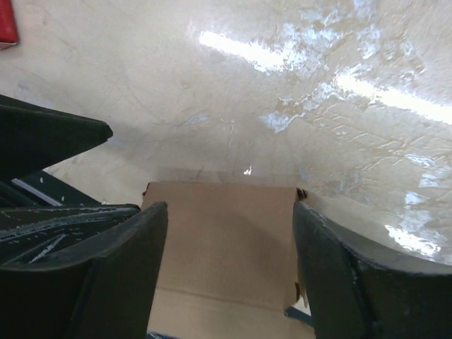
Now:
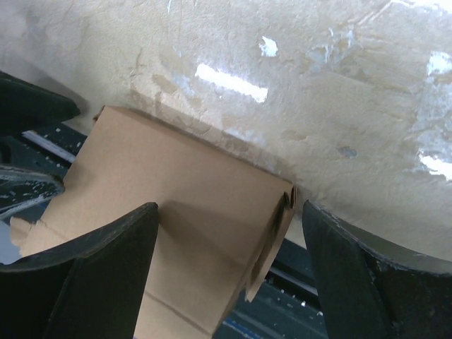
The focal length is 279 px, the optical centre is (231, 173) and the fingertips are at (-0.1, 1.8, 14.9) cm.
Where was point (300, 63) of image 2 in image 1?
[323, 189]
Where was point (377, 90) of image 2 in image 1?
[375, 210]
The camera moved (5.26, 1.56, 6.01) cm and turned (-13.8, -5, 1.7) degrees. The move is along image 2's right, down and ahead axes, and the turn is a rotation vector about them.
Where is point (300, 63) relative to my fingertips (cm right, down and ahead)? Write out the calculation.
Match in image 1: (323, 189)
Lens distortion: small
Corrected for the turn = (323, 189) rotated by (13.8, 5, -1.7) degrees = (352, 117)
Shift in y = 117 - 63 = 54 px
Pixels from centre = 117 - 173 = -56 px
Depth = (focal length * move down - pixels from centre * move ahead) / shift = (279 * 1.56 - (-56) * 6.01) / 54 = (435.24 - (-336.56)) / 54 = 771.8 / 54 = 14.3 cm
Right of the camera = (x - centre x) * depth / focal length = (300 - 231) * 14.3 / 279 = 3.5 cm
Down from the camera = (y - centre y) * depth / focal length = (63 - 173) * 14.3 / 279 = -5.6 cm
Offset = (right, down, depth) - fingertips = (3.5, -5.6, 14.3) - (-0.1, 1.8, 14.9) = (3.6, -7.4, -0.6) cm
Between the fingers? no
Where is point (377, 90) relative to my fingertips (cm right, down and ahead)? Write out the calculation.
Match in image 1: (375, 210)
Lens distortion: small
Corrected for the turn = (375, 210) rotated by (13.8, 5, -1.7) degrees = (407, 138)
Shift in y = 138 - 90 = 48 px
Pixels from centre = 138 - 173 = -35 px
Depth = (focal length * move down - pixels from centre * move ahead) / shift = (279 * 1.56 - (-35) * 6.01) / 48 = (435.24 - (-210.35)) / 48 = 645.59 / 48 = 13.4 cm
Right of the camera = (x - centre x) * depth / focal length = (377 - 231) * 13.4 / 279 = 7.0 cm
Down from the camera = (y - centre y) * depth / focal length = (90 - 173) * 13.4 / 279 = -4.0 cm
Offset = (right, down, depth) - fingertips = (7.0, -4.0, 13.4) - (-0.1, 1.8, 14.9) = (7.1, -5.8, -1.5) cm
Between the fingers? no
